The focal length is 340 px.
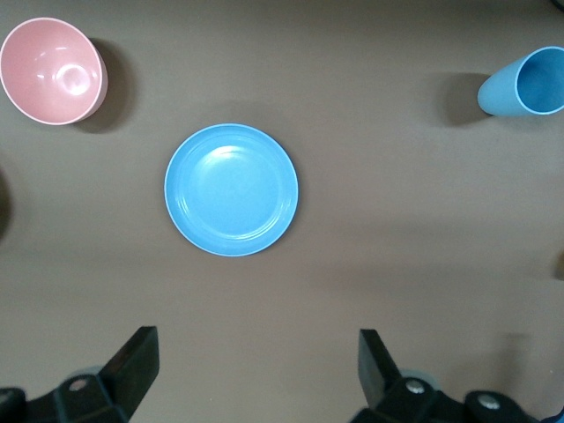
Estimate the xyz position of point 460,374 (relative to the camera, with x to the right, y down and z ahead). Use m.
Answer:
(0.305, 0.279, 0.584)

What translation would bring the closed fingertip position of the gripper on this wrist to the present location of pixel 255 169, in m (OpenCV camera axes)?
(-0.033, -0.125, 0.354)

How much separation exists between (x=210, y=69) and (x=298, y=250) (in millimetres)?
305

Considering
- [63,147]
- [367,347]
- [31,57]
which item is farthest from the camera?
[63,147]

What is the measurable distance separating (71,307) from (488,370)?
0.715 m

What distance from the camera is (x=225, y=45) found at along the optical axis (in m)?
0.493

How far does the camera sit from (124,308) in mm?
562

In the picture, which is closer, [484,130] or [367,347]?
[367,347]

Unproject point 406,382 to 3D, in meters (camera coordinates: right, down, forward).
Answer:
(0.039, 0.053, 0.107)

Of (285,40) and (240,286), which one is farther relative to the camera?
(240,286)

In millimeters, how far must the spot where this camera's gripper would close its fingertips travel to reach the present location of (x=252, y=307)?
411

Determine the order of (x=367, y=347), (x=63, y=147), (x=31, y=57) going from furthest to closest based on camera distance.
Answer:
(x=63, y=147) > (x=31, y=57) > (x=367, y=347)

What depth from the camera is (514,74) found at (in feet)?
1.372

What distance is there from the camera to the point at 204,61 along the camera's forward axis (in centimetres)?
49.6

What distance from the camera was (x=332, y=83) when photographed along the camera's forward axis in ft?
1.647

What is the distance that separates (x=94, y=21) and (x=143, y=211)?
0.282 m

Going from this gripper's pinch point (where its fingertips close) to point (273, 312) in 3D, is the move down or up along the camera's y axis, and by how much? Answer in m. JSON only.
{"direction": "down", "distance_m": 0.105}

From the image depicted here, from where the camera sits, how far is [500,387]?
589 mm

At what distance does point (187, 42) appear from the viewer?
1.615 ft

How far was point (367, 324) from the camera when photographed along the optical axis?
0.567 m

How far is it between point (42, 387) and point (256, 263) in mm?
438

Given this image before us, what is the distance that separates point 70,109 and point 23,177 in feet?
0.454

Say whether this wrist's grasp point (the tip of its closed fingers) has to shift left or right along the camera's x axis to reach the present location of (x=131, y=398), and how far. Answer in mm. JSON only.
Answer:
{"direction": "left", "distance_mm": 45}

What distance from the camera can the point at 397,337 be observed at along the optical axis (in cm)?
57.2

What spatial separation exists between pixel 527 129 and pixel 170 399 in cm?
73.2

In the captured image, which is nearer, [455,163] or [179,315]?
[455,163]

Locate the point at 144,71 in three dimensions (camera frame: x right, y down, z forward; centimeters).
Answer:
(-20.6, -20.8, 49.9)
